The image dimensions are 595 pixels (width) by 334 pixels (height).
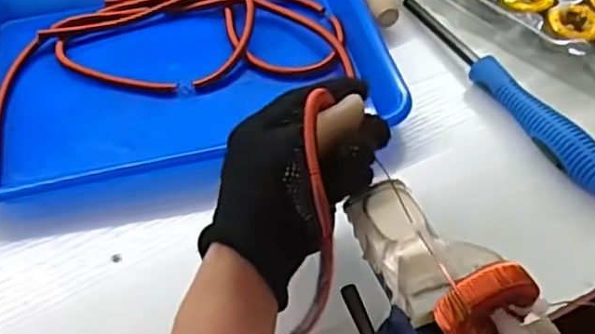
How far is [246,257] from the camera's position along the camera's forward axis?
1.097 feet

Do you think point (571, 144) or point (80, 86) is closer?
point (571, 144)

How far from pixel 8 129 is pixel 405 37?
340 mm

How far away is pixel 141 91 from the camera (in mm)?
524

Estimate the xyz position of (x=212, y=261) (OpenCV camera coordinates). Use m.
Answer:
(-0.044, 0.049, 0.334)

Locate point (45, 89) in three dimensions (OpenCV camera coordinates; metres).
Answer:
(-0.208, -0.064, 0.524)

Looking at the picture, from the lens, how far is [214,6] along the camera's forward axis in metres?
0.594

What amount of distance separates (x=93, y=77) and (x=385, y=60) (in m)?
0.236

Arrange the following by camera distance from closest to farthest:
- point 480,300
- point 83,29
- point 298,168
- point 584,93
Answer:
point 480,300, point 298,168, point 584,93, point 83,29

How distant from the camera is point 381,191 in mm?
373

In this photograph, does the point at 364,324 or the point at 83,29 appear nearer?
the point at 364,324

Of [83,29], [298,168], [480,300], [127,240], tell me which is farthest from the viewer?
[83,29]

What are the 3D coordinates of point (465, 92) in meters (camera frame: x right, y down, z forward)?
(0.134, -0.060, 0.545)

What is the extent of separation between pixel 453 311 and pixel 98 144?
0.320 meters

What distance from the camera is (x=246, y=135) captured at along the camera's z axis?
38.6 cm

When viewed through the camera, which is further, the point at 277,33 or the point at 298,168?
the point at 277,33

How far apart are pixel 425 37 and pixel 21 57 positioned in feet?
1.138

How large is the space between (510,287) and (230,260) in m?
0.132

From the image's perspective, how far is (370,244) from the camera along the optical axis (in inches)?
14.32

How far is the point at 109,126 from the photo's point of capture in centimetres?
50.8

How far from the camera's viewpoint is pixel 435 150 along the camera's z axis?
1.776ft

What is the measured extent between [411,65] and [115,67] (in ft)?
0.823

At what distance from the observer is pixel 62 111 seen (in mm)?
512
